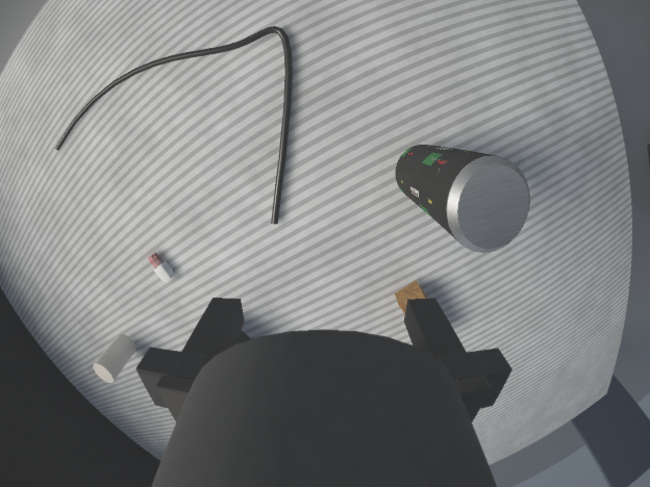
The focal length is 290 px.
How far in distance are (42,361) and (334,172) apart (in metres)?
0.72

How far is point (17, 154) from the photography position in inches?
9.52

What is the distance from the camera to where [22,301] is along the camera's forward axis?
0.34 metres

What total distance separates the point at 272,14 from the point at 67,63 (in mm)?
266

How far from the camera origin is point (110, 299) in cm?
31.8

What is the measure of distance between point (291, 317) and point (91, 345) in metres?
0.37

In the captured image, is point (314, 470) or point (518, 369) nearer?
point (314, 470)

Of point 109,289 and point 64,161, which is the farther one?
point 109,289

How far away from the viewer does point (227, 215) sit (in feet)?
0.90

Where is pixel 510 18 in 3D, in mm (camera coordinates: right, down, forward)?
(188, -231, 190)

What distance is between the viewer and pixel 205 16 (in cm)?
20.2

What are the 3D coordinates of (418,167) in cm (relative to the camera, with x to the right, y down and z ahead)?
(6.4, -5.3, 19.0)

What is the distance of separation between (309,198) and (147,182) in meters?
0.17

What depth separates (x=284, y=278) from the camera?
0.978 ft

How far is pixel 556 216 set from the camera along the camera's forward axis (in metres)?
0.27

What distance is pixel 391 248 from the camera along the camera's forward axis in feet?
0.93
